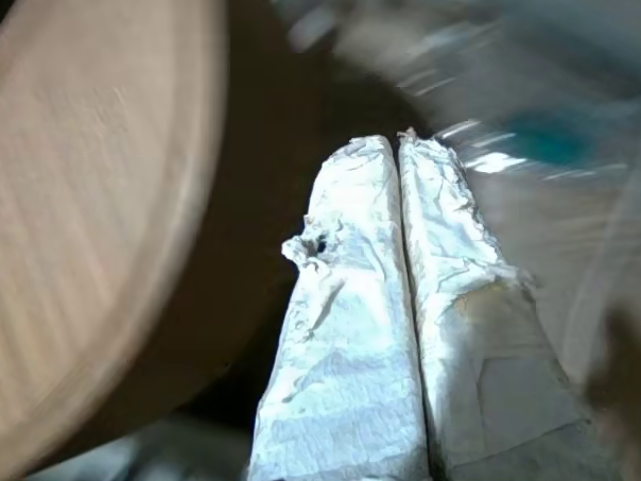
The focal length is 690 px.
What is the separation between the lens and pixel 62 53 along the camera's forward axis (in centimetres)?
29.8

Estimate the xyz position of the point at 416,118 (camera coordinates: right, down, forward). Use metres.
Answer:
(0.115, -0.148, 0.824)

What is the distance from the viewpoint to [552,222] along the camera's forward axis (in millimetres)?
801

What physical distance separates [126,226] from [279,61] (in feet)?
0.382

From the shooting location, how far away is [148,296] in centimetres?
27.5

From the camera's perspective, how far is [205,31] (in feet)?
0.898

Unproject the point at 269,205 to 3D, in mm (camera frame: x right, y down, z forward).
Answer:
(-26, -17, 335)

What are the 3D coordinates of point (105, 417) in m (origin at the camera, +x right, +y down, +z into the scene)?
(-0.093, 0.076, 0.297)

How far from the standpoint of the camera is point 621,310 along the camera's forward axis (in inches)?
30.73

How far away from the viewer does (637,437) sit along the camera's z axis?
77.3 cm

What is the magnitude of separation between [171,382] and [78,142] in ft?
0.400

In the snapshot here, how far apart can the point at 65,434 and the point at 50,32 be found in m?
0.173

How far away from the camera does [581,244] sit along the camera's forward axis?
792 millimetres

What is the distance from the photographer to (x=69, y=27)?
0.297 m

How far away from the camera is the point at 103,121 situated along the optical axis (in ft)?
0.954

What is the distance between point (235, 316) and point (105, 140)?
0.113 meters
